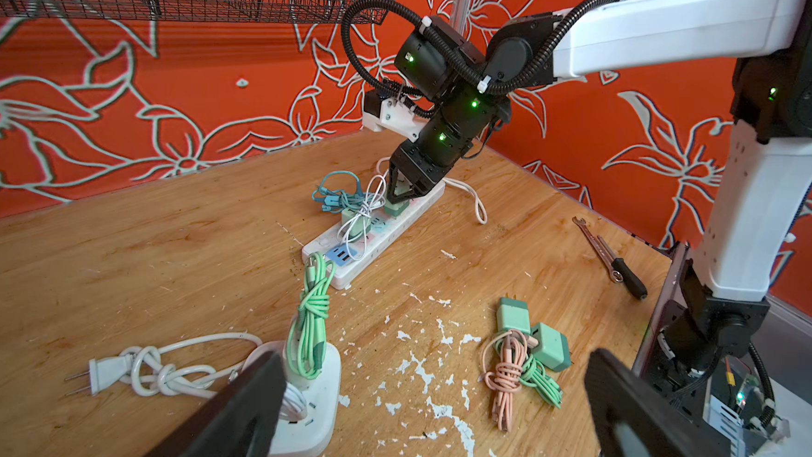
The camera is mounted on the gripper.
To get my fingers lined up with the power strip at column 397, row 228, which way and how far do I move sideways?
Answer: left 5.6 cm
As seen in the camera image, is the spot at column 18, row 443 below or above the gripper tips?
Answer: below
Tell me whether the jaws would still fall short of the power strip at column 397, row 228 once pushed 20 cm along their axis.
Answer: yes
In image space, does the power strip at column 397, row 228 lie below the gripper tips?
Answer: no
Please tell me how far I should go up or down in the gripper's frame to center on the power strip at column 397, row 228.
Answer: down 20.3 cm
